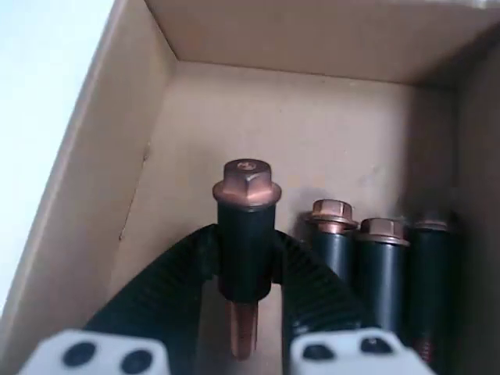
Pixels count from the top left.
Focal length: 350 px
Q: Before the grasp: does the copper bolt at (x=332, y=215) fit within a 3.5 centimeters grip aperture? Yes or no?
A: yes
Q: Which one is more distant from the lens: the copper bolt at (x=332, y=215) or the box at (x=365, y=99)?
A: The box, I'd say.
